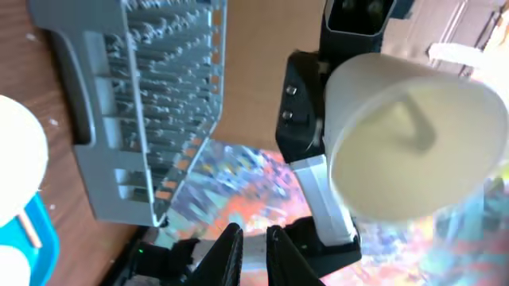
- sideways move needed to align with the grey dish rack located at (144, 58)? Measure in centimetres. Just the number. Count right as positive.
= -17.1
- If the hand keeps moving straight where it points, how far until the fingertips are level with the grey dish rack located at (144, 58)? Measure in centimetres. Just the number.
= 34.4
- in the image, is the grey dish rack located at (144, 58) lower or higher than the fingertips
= higher
